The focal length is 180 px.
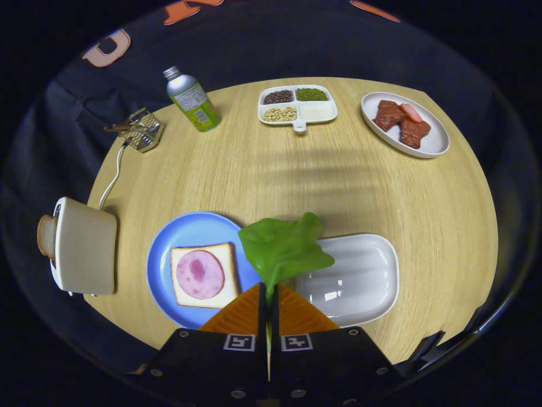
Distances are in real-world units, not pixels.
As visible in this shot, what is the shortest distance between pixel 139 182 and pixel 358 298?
51.3 cm

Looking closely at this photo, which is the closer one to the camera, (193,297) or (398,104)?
(193,297)

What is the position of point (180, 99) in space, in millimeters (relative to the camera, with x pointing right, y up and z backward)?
(-168, 226, -264)

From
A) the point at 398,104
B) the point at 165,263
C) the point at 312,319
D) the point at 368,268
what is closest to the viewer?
the point at 312,319

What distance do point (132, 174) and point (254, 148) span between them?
34.7cm

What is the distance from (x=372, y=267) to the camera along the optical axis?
20.7 centimetres

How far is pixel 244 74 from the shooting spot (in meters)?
0.463

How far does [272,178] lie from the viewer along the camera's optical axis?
297 mm

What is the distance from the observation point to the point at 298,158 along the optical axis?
29.9 centimetres

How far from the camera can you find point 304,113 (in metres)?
0.323

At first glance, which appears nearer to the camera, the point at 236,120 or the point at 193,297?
the point at 193,297

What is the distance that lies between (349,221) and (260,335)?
21.6 centimetres

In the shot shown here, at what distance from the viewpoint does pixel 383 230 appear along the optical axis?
0.229m

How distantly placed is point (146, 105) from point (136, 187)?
26.30 inches

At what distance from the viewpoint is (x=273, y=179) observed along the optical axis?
29.5 centimetres

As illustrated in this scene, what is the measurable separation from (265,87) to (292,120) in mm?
233

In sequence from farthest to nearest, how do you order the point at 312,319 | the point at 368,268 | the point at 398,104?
the point at 398,104 > the point at 368,268 > the point at 312,319

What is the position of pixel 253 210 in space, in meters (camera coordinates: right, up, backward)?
(-0.027, -0.012, -0.282)

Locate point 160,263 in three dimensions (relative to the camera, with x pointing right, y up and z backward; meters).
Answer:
(-0.184, -0.112, -0.253)

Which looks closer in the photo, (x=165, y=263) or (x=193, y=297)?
(x=193, y=297)

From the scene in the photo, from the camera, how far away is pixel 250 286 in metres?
0.229

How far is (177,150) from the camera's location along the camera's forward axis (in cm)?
37.6

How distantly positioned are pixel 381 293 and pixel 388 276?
2.8 cm
